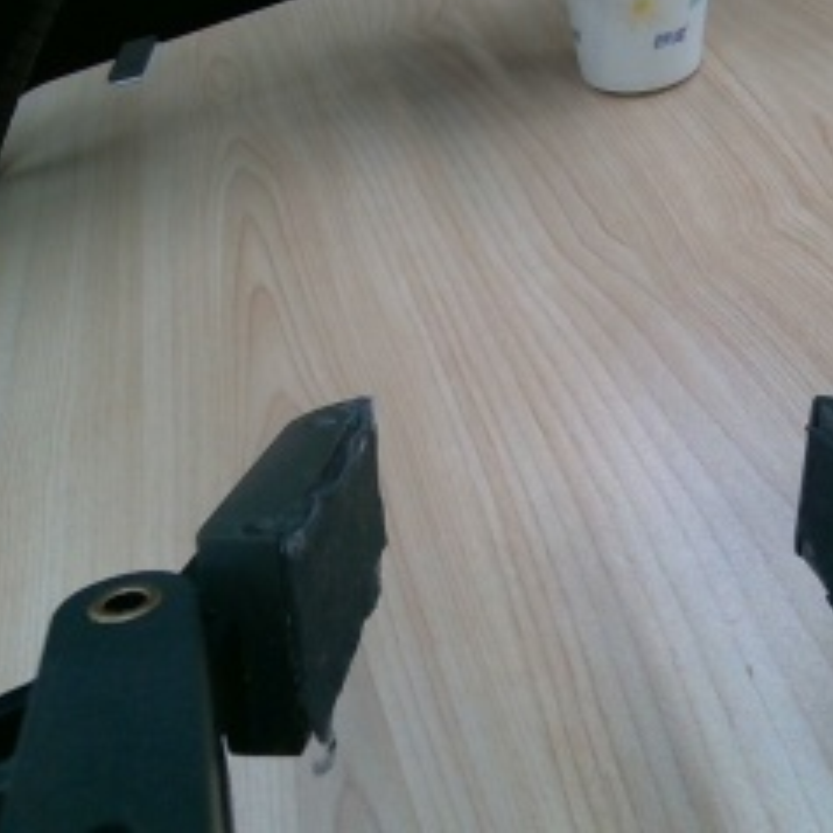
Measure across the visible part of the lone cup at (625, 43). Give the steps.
Actual size ≈ 5.4 cm
Opposite edges: (575, 43), (705, 43)
Size in pixels = 705 − 575 = 130 px
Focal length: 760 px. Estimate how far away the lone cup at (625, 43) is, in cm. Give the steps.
Depth = focal length × actual size / size in pixels = 760 × 5.4 / 130 = 31.6 cm
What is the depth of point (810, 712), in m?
0.164
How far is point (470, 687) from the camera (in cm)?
18.1
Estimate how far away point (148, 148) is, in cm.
37.3
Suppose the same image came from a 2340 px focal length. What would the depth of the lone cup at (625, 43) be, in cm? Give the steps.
Depth = focal length × actual size / size in pixels = 2340 × 5.4 / 130 = 97.2 cm
